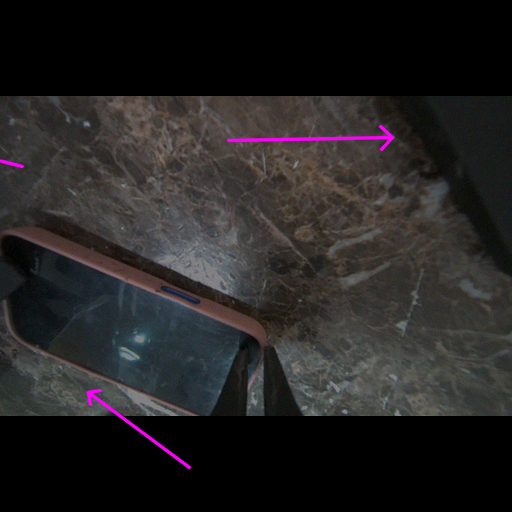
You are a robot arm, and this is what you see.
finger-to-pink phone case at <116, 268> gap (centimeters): 8
